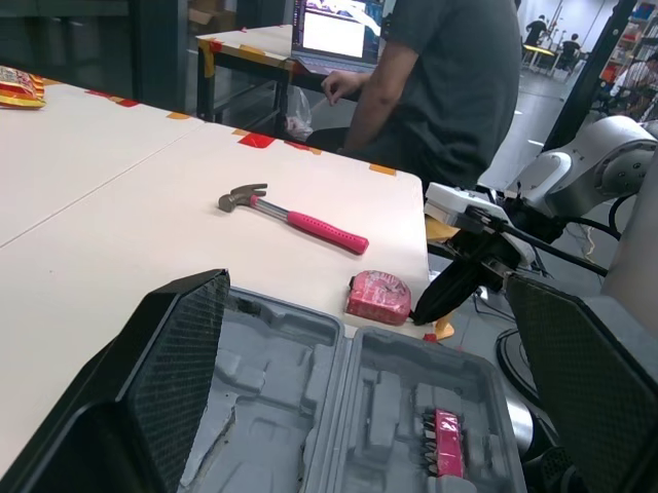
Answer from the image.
The z-distance from the camera to the spot at [585, 356] is 71 millimeters.
The z-distance from the camera to the spot at [210, 432] is 232 millimeters.
The z-distance from the camera to the spot at [192, 293] is 78 millimeters.
The z-distance from the camera to the spot at [297, 325] is 324 millimeters.
The z-distance from the camera to the spot at [416, 290] is 414 millimeters.
The z-distance from the camera to the spot at [255, 65] is 1249 millimeters.
